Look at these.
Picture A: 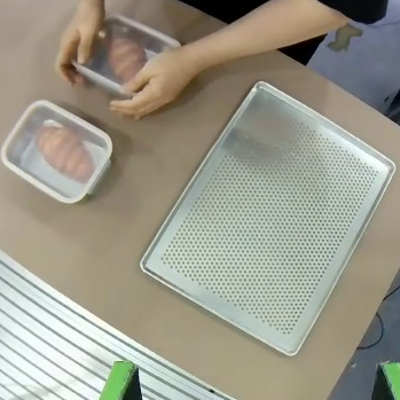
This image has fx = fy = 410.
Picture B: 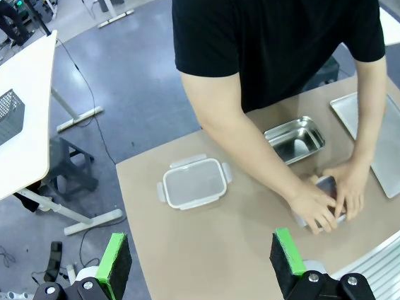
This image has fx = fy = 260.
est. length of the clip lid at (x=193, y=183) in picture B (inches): 9.3
